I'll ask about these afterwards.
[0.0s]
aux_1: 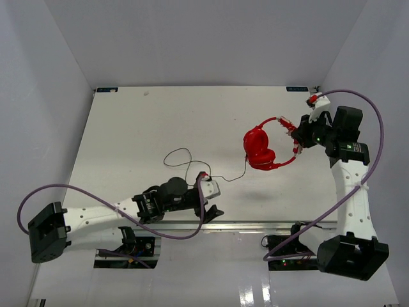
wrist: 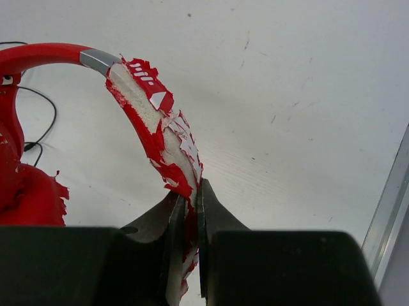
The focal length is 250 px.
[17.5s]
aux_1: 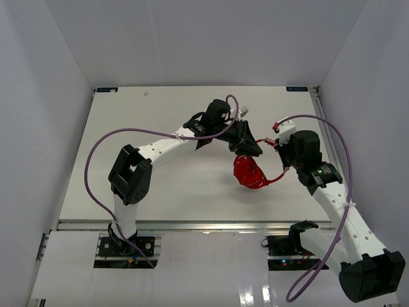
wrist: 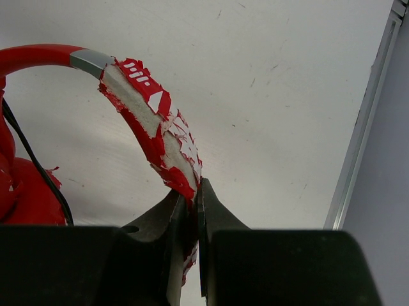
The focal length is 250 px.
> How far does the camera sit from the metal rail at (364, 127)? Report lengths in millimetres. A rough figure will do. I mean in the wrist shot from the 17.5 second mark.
~422 mm
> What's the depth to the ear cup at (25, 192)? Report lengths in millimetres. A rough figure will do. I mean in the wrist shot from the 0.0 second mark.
~154 mm
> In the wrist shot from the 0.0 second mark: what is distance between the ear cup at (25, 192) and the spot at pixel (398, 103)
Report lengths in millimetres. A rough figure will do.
~483 mm
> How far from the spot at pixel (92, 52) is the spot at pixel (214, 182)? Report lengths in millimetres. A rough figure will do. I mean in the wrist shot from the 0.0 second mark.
~294 mm
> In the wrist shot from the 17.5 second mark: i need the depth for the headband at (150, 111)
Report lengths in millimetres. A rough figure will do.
~104 mm
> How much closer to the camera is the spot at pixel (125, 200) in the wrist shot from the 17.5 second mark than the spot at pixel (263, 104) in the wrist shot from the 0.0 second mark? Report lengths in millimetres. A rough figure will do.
96 mm
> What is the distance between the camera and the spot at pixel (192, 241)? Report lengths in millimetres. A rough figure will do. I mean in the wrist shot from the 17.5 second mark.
~115 mm
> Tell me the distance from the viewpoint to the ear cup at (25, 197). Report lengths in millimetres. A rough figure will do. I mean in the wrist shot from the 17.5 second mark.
~154 mm
